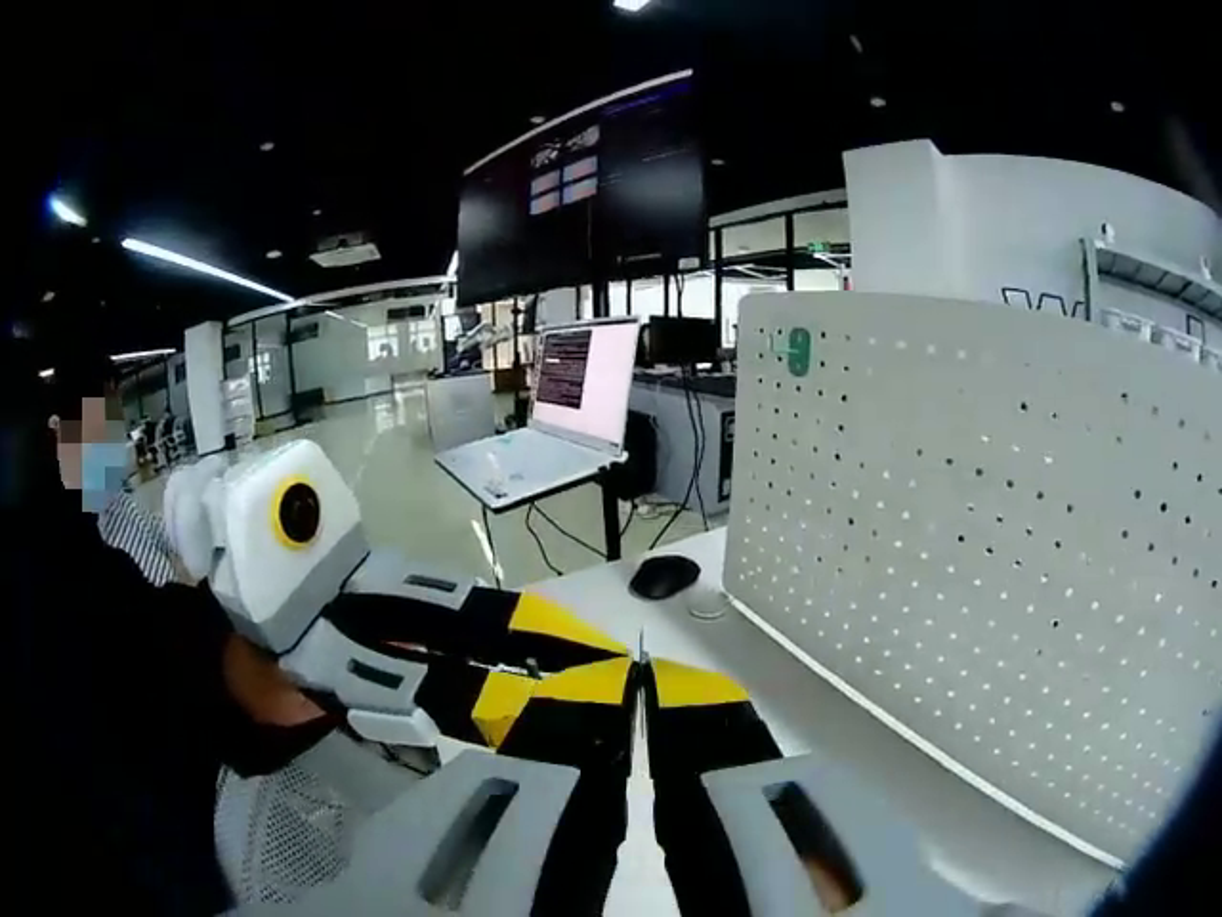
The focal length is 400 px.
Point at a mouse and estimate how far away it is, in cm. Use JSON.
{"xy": [665, 575], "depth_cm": 53.0}
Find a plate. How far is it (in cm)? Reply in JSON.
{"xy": [955, 572], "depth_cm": 22.3}
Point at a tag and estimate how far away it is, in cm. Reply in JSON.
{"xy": [799, 350], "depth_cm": 33.3}
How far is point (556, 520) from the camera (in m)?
2.525
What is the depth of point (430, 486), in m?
3.038
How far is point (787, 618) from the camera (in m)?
0.399
